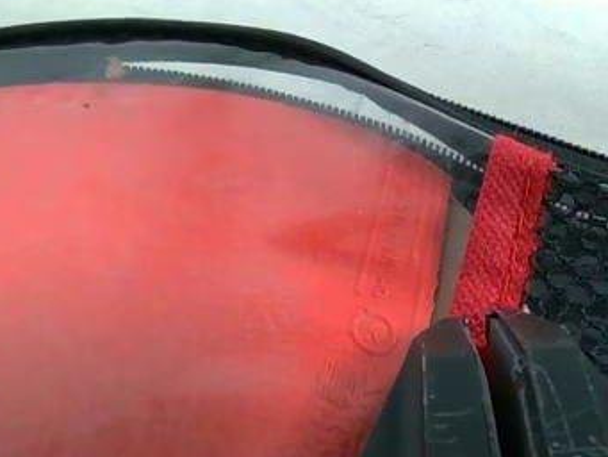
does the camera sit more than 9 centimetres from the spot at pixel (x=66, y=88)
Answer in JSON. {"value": true}
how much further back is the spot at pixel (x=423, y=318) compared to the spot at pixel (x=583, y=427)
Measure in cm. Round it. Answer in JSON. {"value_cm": 4}
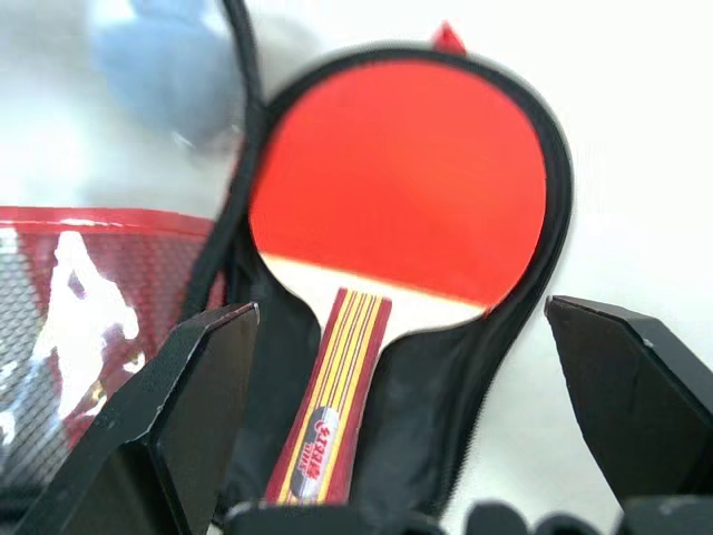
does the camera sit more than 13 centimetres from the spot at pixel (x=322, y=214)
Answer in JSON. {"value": true}
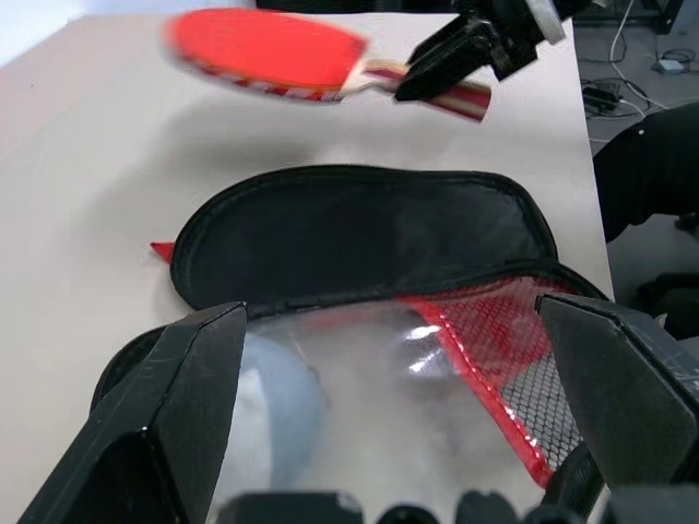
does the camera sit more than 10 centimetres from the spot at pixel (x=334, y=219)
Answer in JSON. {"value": true}
